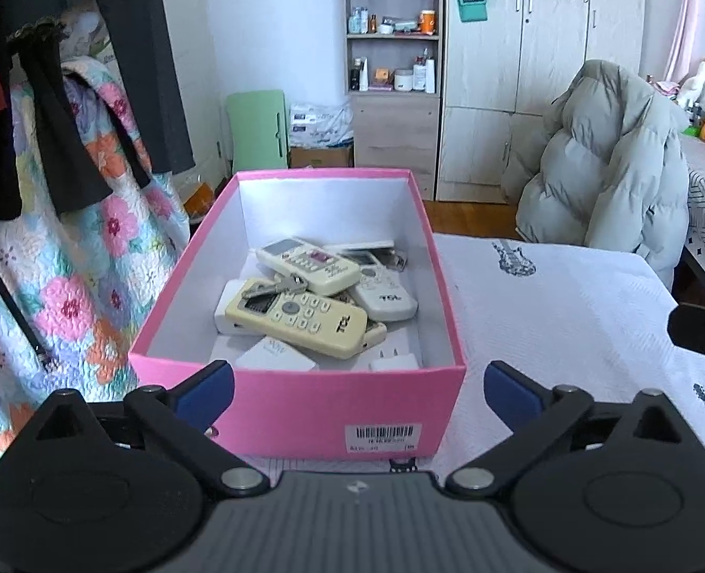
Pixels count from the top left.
Q1. Are the camera and the surface at (297, 251) separated by more than 30 inches? Reply YES or NO.
A1. NO

Q2. camera distance: the surface at (536, 406) less than the surface at (576, 343)? Reply YES or NO.
A2. YES

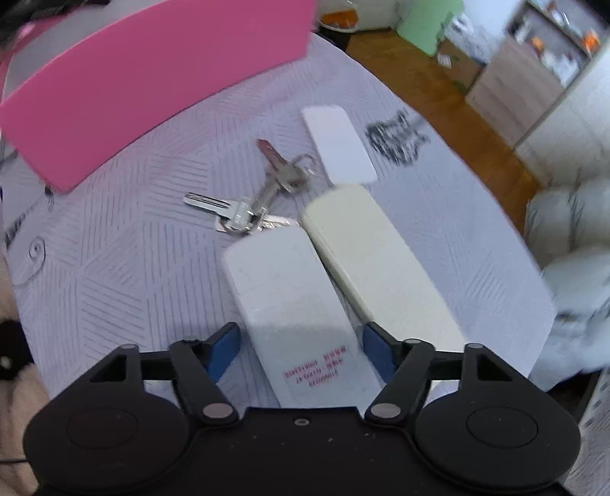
Q3. Are the camera and the surface at (366, 108) separated by more than 20 inches? Reply YES or NO.
A3. NO

Q4. camera distance: the surface at (197, 328) less than the surface at (224, 171)? Reply YES or NO.
A4. YES

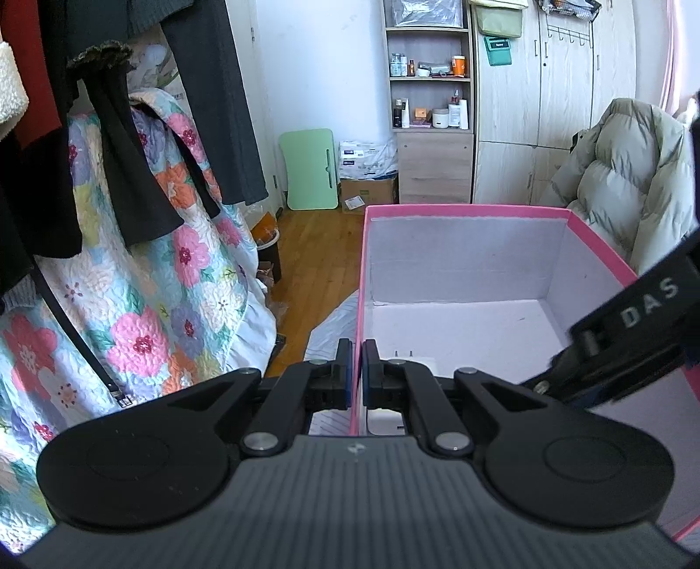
Q5. Are the camera and the surface at (398, 63) separated by more than 100 inches? Reply YES or NO.
A5. NO

Q6. camera distance: the surface at (118, 454) less than the surface at (346, 226)? Reply YES or NO.
A6. YES

